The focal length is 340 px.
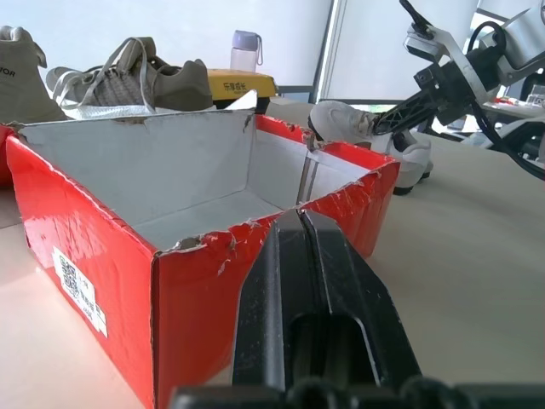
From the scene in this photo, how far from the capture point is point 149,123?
0.228 m

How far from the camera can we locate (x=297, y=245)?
0.074 meters

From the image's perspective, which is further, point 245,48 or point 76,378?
point 245,48

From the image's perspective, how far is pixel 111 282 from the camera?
13.3 cm

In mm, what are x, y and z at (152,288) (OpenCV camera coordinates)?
(-40, 27, 112)

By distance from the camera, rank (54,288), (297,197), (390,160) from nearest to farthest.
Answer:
(54,288) < (390,160) < (297,197)

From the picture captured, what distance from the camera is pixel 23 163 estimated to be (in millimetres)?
173

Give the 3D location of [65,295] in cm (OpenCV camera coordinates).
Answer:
(-11.1, 4.7, 18.0)

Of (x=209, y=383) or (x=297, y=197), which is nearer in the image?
(x=209, y=383)

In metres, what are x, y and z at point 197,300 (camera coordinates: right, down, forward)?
(-0.028, 0.035, 0.127)

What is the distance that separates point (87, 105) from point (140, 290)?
1.228 feet

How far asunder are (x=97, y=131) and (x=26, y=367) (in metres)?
0.131

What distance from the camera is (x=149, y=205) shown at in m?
0.249

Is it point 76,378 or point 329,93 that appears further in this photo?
point 329,93

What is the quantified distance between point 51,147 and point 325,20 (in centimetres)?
124.6

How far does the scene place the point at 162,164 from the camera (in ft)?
0.806

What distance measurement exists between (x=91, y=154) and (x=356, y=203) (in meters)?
0.163

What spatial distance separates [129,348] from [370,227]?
0.161m

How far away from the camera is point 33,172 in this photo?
168 millimetres

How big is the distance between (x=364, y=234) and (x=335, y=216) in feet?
0.184

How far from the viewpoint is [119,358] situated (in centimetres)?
14.5

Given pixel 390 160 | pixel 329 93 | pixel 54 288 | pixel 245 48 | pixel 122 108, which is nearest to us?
pixel 54 288

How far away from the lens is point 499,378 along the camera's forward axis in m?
0.180
